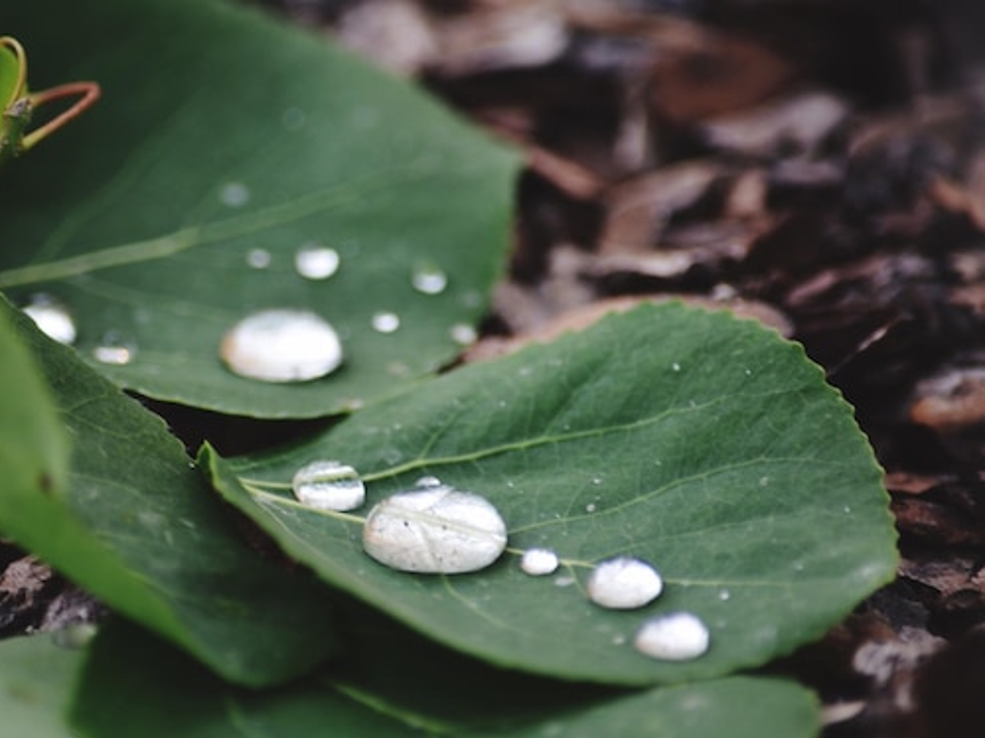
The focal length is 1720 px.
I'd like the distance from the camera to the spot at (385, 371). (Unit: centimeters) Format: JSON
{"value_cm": 13}
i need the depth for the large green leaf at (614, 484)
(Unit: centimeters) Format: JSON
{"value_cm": 11}
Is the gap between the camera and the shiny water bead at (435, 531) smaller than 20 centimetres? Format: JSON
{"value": true}
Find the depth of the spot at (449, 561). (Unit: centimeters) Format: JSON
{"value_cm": 11}
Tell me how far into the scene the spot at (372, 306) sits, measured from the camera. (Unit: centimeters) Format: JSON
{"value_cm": 14}
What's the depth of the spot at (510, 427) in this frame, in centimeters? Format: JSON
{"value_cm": 12}
